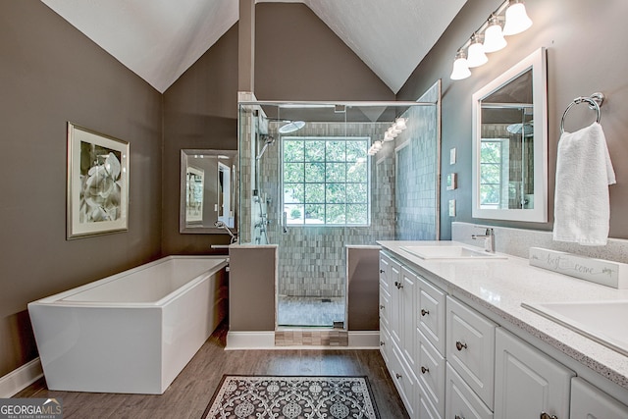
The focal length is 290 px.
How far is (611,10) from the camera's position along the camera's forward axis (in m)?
1.05

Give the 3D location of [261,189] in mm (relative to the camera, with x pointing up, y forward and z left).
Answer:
(192, 2795, 512)

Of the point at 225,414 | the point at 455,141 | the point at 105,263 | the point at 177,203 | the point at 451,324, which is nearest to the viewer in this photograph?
the point at 451,324

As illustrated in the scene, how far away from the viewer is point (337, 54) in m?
3.76

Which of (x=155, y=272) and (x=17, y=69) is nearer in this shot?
(x=17, y=69)

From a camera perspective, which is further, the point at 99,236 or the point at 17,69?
the point at 99,236

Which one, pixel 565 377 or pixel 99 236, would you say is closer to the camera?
pixel 565 377

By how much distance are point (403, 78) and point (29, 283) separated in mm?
3774

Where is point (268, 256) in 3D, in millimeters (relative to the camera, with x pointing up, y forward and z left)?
(-412, 2502, 399)

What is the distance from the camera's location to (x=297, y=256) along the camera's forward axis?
2912 mm

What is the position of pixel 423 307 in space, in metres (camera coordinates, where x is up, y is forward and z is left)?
(-0.46, 1.35, -0.51)

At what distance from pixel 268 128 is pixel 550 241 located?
2.38 m

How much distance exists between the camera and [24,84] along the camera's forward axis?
6.14 ft

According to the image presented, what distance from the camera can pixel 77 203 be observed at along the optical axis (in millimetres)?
2305

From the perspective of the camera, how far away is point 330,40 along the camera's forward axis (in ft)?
12.3

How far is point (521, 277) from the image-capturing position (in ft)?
3.65

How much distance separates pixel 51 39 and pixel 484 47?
2871 mm

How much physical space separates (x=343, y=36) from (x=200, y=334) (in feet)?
12.2

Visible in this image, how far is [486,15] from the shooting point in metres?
1.74

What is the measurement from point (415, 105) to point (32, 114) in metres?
2.93

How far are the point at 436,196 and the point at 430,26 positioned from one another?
54.4 inches

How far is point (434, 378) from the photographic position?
4.01 ft

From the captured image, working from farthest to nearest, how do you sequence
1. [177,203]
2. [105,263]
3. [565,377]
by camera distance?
[177,203] > [105,263] > [565,377]
